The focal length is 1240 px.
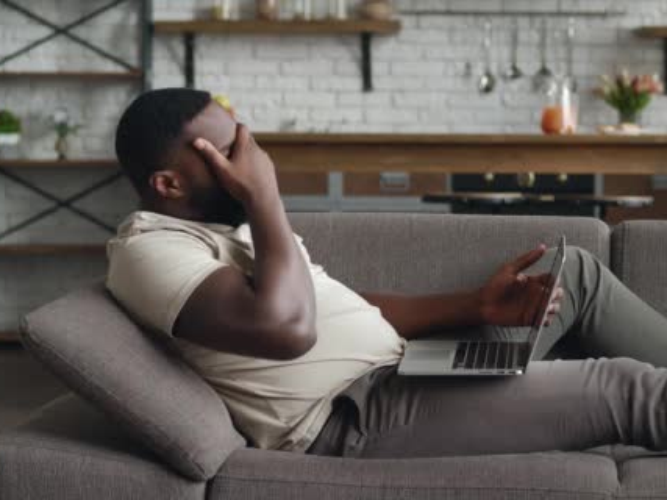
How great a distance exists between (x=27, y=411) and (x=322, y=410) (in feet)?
8.29

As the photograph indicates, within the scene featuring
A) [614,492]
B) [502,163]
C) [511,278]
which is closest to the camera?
[614,492]

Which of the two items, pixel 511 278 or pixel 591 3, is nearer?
pixel 511 278

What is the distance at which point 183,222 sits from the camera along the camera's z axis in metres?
2.05

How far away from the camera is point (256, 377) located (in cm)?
203

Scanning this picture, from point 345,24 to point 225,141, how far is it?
13.6 ft

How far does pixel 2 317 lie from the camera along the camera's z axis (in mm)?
6384

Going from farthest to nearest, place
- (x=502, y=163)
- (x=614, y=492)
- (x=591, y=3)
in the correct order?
(x=591, y=3) → (x=502, y=163) → (x=614, y=492)

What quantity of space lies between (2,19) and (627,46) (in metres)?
3.14

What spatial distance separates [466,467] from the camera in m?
1.93

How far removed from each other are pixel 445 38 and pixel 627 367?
4369mm

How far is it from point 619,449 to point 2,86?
479 cm

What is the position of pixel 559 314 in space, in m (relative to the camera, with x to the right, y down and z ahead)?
(0.45, 0.13, 2.42)

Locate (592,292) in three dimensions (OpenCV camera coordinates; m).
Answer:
(0.51, 0.08, 2.43)

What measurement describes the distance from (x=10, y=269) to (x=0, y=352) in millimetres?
578

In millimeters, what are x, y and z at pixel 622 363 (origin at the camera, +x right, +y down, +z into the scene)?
(485, 190, 2063)

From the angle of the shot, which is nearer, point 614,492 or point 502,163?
point 614,492

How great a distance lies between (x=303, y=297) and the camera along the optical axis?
74.8 inches

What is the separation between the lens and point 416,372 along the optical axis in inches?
79.3

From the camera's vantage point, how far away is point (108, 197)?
6300mm

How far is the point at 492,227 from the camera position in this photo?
2.63 m

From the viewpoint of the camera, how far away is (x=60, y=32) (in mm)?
6223
